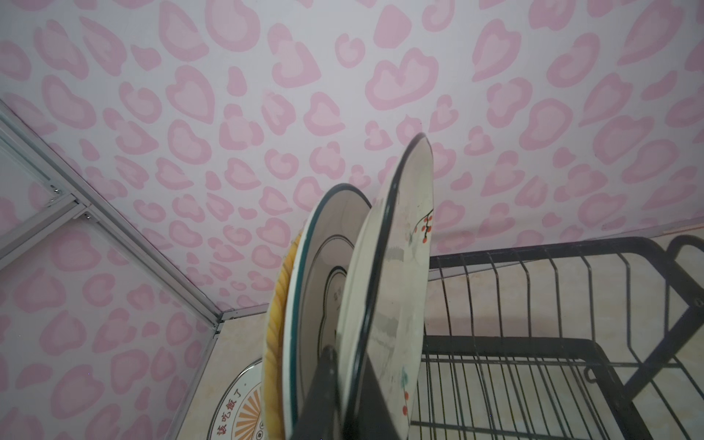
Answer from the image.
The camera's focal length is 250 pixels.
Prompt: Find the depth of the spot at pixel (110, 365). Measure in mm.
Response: 466 mm

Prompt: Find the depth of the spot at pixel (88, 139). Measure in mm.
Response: 418 mm

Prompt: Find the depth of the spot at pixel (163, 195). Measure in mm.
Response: 477 mm

